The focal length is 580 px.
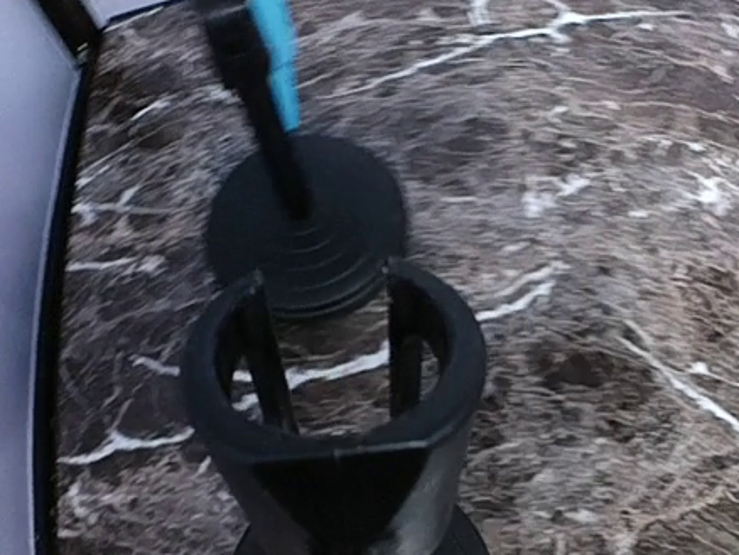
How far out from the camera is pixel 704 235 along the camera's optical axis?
0.977 feet

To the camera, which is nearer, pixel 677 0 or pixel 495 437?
pixel 495 437

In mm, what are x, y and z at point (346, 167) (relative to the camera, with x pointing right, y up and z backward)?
(-12, 60, -315)

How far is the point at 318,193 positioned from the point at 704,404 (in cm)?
23.2

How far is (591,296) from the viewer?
28.9 centimetres

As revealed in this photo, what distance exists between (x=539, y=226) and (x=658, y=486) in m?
0.150

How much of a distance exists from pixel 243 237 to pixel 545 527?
21.0 centimetres

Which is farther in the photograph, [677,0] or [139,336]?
[677,0]

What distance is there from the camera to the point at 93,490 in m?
0.268

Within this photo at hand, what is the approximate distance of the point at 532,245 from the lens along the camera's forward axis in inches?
11.96

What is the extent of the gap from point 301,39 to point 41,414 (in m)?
0.310

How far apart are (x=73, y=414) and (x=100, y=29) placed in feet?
1.155

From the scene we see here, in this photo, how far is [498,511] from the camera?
0.250 meters

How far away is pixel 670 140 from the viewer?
1.067 feet

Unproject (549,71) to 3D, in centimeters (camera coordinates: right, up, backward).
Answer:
(11.8, 13.6, -35.3)

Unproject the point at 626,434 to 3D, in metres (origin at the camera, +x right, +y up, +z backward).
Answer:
(0.127, -0.075, -0.258)

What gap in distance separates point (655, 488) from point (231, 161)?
0.299 meters

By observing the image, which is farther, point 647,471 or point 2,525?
point 2,525

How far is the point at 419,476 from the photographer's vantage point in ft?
0.231

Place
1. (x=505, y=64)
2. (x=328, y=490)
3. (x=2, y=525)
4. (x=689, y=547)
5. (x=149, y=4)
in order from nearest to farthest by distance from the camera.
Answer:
(x=328, y=490) < (x=689, y=547) < (x=2, y=525) < (x=505, y=64) < (x=149, y=4)

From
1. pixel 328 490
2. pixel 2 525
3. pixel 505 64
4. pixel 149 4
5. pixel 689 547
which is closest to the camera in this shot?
pixel 328 490

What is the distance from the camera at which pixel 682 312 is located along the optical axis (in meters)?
0.280

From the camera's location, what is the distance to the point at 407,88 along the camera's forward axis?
13.98 inches
